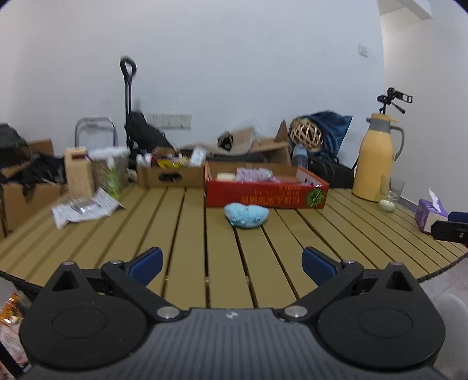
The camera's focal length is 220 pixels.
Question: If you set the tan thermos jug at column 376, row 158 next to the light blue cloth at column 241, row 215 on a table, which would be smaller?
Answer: The light blue cloth.

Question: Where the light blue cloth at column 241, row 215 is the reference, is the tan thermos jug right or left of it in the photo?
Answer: Right.

